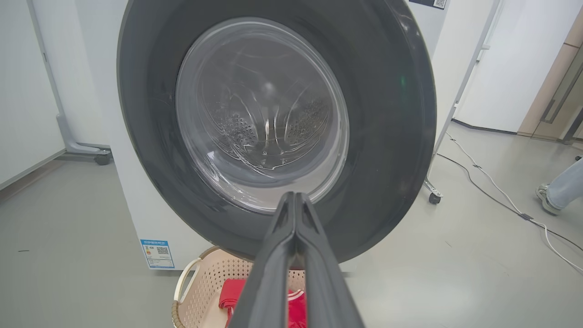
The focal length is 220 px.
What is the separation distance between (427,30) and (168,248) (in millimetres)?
680

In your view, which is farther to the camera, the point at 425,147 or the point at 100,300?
the point at 100,300

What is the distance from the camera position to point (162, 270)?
1.808ft

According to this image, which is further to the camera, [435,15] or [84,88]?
[84,88]

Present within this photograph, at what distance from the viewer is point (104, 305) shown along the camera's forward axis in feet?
1.458

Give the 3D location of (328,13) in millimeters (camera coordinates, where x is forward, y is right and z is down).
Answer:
(227, 38, -167)

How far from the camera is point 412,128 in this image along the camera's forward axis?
0.771ft

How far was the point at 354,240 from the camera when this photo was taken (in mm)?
297

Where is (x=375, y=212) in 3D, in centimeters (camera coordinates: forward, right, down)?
(27.9, 10.5, 4.8)

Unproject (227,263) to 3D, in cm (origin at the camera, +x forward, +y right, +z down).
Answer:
(52.0, -15.2, 20.7)

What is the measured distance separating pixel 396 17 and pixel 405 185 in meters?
0.171

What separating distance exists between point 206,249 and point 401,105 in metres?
0.504

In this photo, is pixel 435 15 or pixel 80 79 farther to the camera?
pixel 80 79

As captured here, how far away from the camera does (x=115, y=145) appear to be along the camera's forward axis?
1.298 feet

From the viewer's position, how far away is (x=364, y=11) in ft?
0.699

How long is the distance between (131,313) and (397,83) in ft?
2.054

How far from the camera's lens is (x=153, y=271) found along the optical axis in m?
0.538

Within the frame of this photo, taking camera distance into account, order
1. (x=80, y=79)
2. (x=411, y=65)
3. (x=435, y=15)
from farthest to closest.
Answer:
(x=80, y=79) > (x=435, y=15) > (x=411, y=65)

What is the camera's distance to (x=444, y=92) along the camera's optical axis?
96.8 cm

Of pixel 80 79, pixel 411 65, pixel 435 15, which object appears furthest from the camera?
pixel 80 79

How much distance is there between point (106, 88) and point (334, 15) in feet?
1.180

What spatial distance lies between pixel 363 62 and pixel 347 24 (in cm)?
4.1

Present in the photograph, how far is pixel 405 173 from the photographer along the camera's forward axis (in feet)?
0.825
